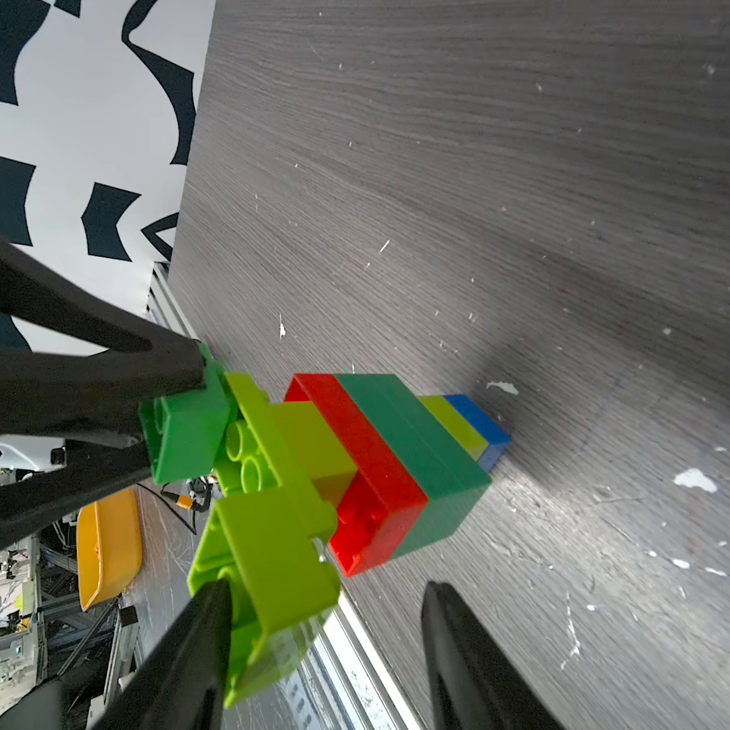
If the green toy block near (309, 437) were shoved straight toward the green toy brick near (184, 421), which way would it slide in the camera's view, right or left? left
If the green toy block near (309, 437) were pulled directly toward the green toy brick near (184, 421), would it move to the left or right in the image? left
